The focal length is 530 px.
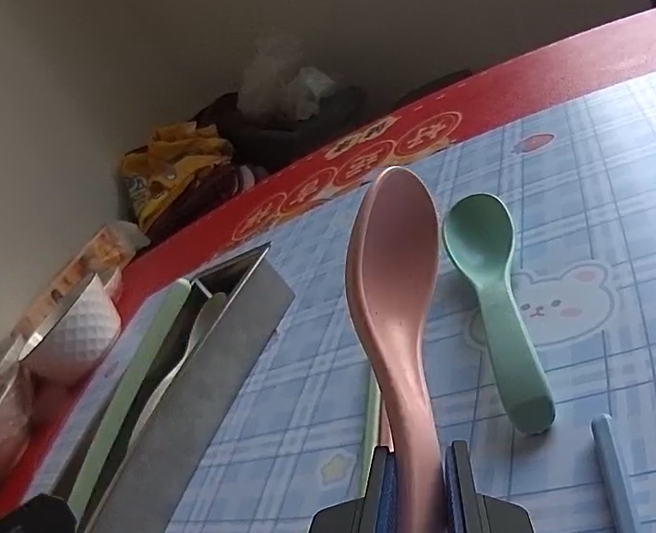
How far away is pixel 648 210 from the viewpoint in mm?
210

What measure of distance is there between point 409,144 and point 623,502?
41.5 centimetres

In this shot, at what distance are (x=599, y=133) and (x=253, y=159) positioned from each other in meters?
0.93

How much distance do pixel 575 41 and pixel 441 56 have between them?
2.606 feet

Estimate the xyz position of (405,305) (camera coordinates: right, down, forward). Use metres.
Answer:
(0.021, 0.010, 0.141)

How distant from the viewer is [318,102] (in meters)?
1.17

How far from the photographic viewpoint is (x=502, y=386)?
168mm

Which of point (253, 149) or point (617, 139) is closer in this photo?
point (617, 139)

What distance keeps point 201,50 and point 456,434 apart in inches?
57.18

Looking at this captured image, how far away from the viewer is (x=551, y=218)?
25.3 cm

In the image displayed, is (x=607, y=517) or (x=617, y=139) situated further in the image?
(x=617, y=139)

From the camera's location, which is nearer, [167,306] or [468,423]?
[468,423]

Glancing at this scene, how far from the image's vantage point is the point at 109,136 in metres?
1.19

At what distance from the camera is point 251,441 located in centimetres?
26.0

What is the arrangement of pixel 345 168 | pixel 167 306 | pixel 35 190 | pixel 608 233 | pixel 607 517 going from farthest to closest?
1. pixel 35 190
2. pixel 345 168
3. pixel 167 306
4. pixel 608 233
5. pixel 607 517

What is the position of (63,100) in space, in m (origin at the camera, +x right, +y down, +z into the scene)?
(-0.636, -0.405, 1.108)

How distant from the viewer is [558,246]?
0.757 ft

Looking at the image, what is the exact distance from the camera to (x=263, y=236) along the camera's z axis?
20.82 inches

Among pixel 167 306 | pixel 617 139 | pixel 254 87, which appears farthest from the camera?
pixel 254 87

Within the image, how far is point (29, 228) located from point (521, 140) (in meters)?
0.97

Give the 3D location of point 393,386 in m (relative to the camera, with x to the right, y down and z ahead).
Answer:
(0.015, 0.029, 0.123)

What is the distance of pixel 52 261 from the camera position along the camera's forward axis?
0.99 m

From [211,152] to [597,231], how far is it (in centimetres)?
100.0
